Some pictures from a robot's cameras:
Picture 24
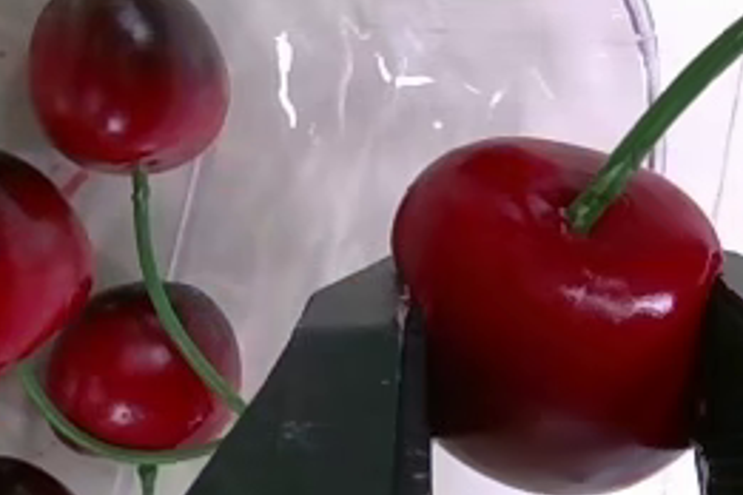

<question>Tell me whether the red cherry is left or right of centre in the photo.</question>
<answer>right</answer>
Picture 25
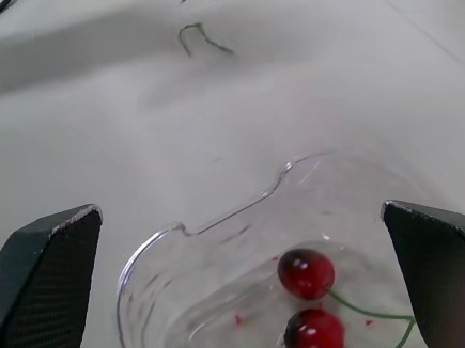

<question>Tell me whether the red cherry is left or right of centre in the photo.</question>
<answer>right</answer>
